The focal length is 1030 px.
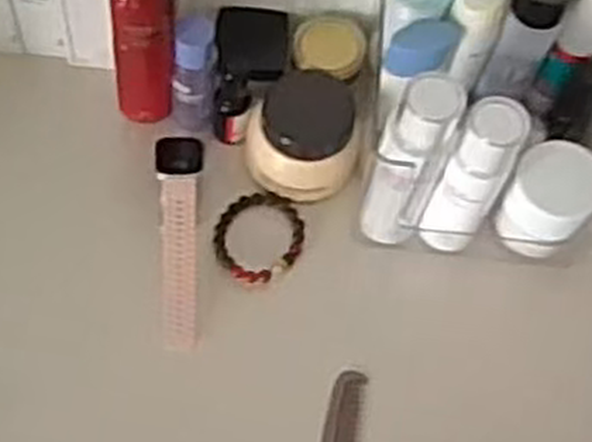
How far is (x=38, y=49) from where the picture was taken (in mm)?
788

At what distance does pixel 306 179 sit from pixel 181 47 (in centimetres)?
13.8

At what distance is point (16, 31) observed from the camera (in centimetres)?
77.2

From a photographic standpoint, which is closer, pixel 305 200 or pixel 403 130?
pixel 403 130

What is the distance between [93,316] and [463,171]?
27.8 cm

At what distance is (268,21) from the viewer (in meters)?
0.79

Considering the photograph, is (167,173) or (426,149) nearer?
(426,149)

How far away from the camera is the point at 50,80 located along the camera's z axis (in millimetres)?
782

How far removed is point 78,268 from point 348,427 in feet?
0.74

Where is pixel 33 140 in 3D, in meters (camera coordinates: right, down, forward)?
(-0.203, -0.063, 0.776)

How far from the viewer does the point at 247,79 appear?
734 mm

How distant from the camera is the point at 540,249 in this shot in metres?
0.75

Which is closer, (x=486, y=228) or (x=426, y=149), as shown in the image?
(x=426, y=149)

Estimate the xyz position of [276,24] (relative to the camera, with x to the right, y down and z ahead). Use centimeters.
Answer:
(-1.5, -15.1, 79.0)

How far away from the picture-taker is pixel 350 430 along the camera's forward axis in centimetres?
69.6

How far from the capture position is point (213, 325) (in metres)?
0.72

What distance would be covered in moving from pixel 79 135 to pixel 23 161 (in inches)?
1.90

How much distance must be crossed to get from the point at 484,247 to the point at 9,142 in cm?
36.6

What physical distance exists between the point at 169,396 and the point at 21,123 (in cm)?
24.5

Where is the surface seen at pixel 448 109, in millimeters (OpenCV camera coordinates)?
(90, -66, 619)

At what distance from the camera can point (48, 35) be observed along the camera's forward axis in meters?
0.78
